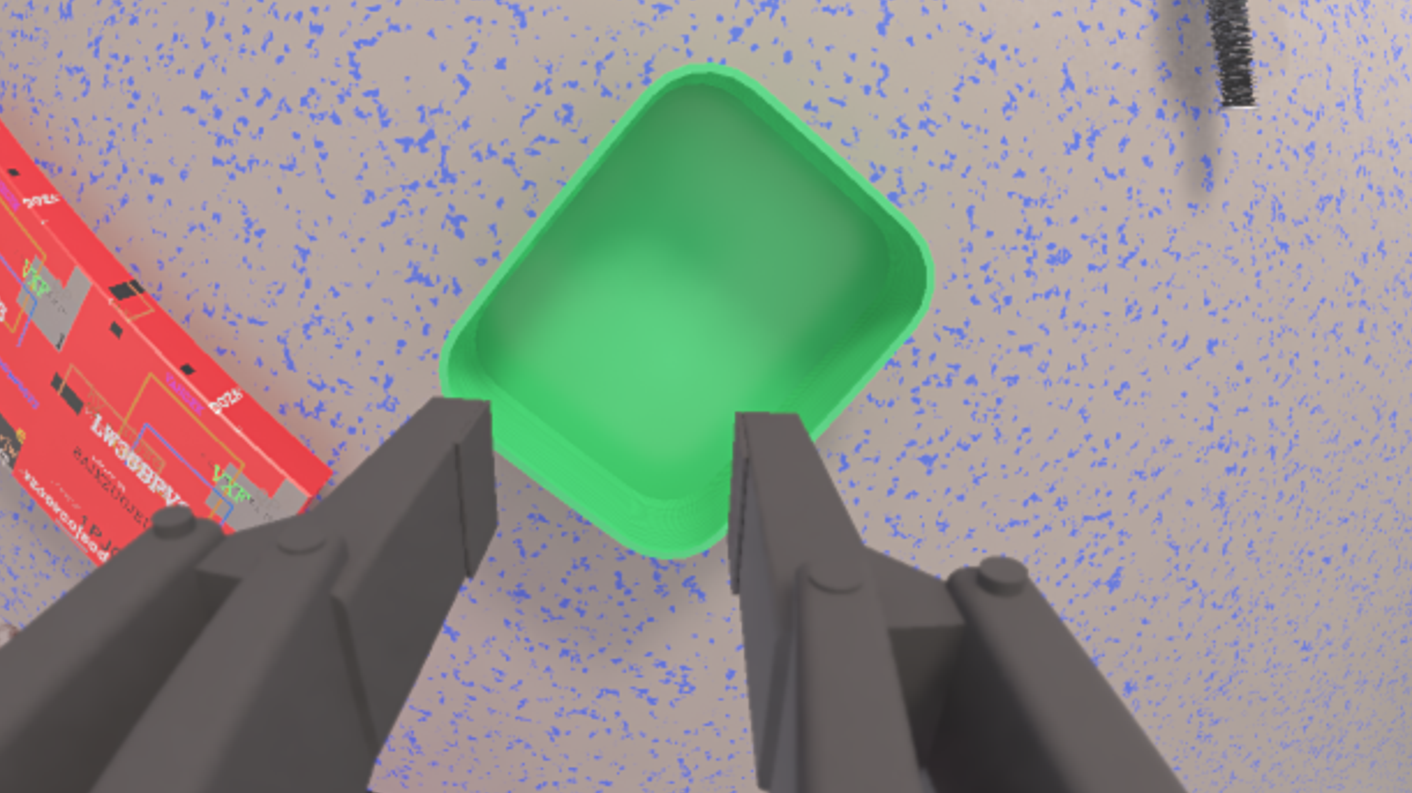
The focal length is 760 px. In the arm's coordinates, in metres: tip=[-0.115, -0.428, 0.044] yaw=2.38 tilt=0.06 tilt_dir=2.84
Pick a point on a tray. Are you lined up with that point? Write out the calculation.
Tray: pixel (687, 308)
Where the gripper would land: (632, 307)
Error right in the image: about 0.016 m
Error up in the image: about 0.000 m
Image right, in the arm's axes = (cos(yaw), sin(yaw)) = (cos(2.38), sin(2.38)) = (-0.724, 0.690)
Image up, in the arm's axes = (-sin(yaw), cos(yaw)) = (-0.690, -0.724)
Move = error right * image right + error up * image up = 0.016 * (-0.724, 0.690) + 0.000 * (-0.690, -0.724) = (-0.012, 0.011) m
Goal = tip + move = (-0.115, -0.428) + (-0.012, 0.011) = (-0.127, -0.417) m
Length of the move = sqrt((-0.012)^2 + 0.011^2) = 0.016 m
Lined up (within 0.02 m)? 0.016 < 0.02, so yes
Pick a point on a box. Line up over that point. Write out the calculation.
Box: pixel (75, 357)
Where the gripper would land: (632, 307)
Error right in the image: about -0.190 m
Error up in the image: about -0.018 m
Image right, in the arm's axes = (cos(yaw), sin(yaw)) = (cos(2.38), sin(2.38)) = (-0.724, 0.690)
Image up, in the arm's axes = (-sin(yaw), cos(yaw)) = (-0.690, -0.724)
Move = error right * image right + error up * image up = -0.190 * (-0.724, 0.690) + (-0.018) * (-0.690, -0.724) = (0.150, -0.118) m
Goal = tip + move = (-0.115, -0.428) + (0.150, -0.118) = (0.035, -0.546) m
Length of the move = sqrt(0.150^2 + (-0.118)^2) = 0.191 m
Lined up already (within 0.02 m)? 0.191 >= 0.02, so no
